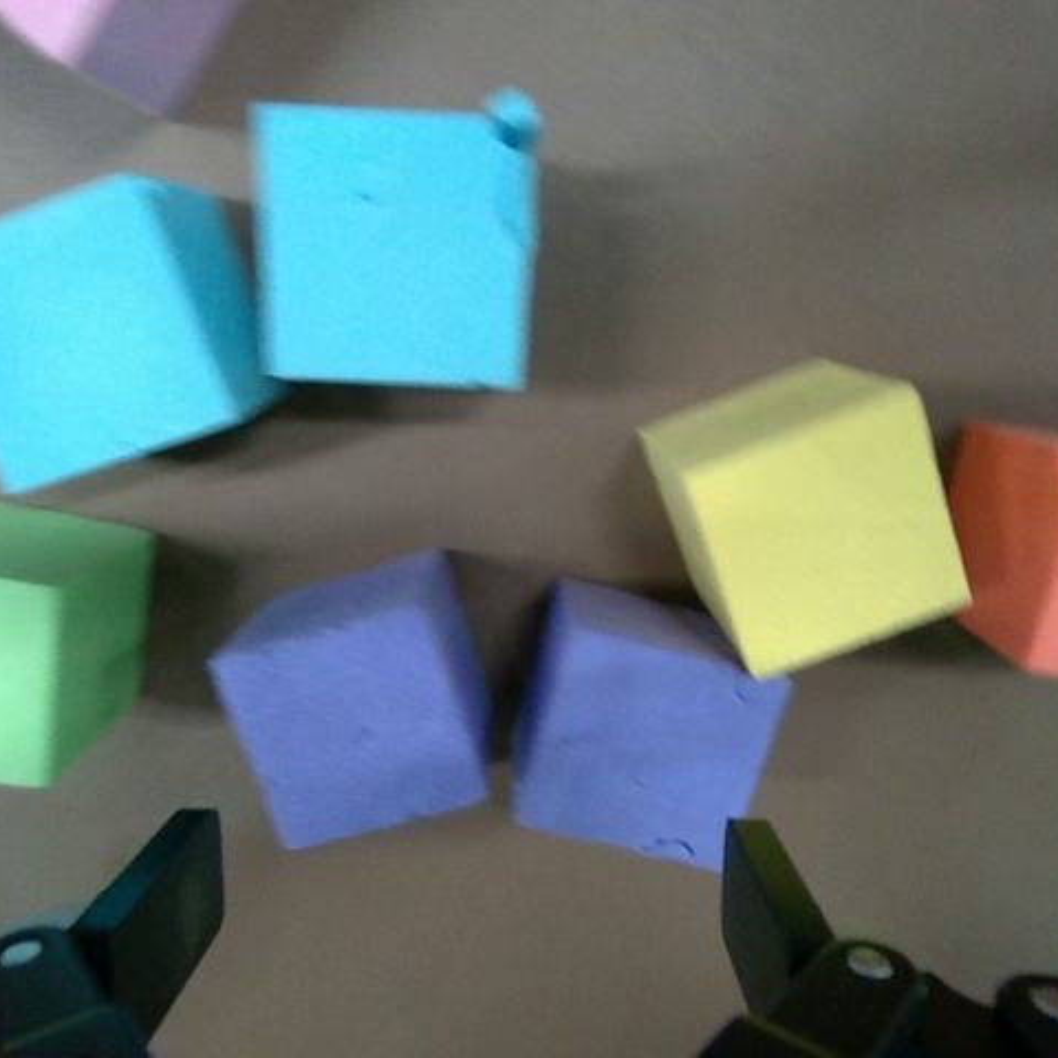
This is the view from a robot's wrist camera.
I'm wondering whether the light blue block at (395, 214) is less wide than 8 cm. Yes.
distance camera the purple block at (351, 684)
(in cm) 22.3 cm.
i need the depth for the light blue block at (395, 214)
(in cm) 19.1 cm.
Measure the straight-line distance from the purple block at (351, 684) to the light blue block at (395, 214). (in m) 0.116 m.
